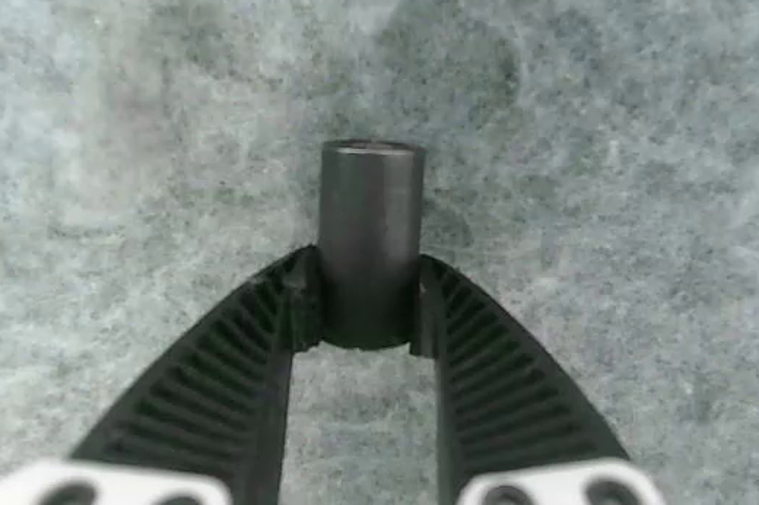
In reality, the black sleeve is 0.018 meters wide.
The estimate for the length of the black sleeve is 0.037 meters.
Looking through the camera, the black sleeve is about 0.114 meters away.
